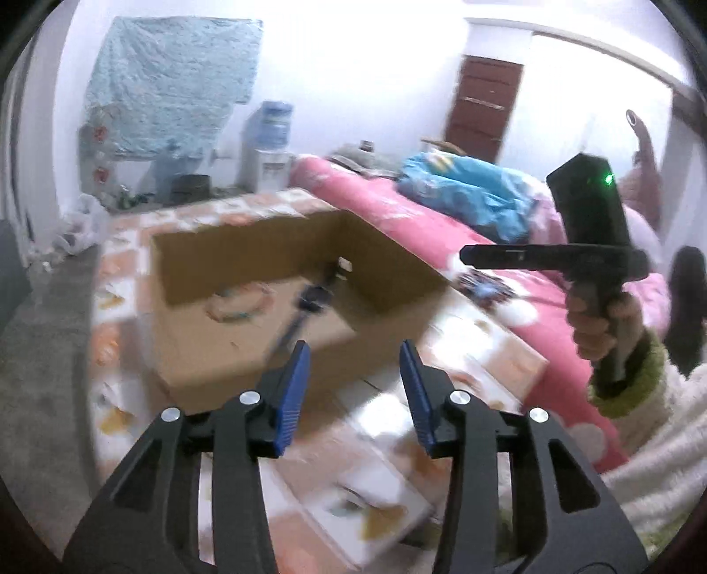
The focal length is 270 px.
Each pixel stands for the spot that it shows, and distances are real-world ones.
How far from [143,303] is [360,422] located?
0.34m

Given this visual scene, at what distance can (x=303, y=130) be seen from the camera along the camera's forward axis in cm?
201.4

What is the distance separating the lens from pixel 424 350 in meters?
0.37

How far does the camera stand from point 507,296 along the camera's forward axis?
47.2cm

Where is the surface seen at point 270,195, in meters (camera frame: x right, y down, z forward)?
(-0.244, -0.245, 0.727)

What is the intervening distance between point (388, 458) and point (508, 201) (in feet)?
2.68

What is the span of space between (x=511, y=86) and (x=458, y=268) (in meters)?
2.97

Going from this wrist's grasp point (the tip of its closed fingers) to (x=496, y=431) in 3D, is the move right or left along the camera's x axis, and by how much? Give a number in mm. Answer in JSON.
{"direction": "right", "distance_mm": 43}

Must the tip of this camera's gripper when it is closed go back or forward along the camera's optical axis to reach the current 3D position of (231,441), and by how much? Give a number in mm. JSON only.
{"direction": "back", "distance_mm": 72}

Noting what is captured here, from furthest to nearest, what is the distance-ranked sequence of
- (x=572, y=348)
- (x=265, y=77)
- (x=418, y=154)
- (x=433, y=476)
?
(x=265, y=77) > (x=418, y=154) > (x=572, y=348) > (x=433, y=476)

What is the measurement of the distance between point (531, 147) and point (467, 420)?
10.072ft

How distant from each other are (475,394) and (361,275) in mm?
250

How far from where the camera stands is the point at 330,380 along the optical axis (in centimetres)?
24.7

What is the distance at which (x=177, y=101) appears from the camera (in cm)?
130.7

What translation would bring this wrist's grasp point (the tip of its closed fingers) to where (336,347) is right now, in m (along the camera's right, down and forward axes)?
(-0.015, 0.018, 0.078)

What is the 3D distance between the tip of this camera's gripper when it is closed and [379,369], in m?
0.20

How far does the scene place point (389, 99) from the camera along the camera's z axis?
2232mm

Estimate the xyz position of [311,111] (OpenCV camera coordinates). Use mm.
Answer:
(-370, -1429, 1945)

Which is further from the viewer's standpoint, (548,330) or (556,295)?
(556,295)

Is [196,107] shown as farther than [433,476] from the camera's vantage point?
Yes

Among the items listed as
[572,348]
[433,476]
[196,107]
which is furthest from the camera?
[196,107]

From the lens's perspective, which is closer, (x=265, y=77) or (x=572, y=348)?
(x=572, y=348)

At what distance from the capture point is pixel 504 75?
2.03 m

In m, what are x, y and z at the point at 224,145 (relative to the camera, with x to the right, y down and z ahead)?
(-1.030, -1.070, 1.761)

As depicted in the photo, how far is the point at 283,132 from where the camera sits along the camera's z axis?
179.6 cm

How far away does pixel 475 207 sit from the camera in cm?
76.1

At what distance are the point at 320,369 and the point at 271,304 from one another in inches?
7.16
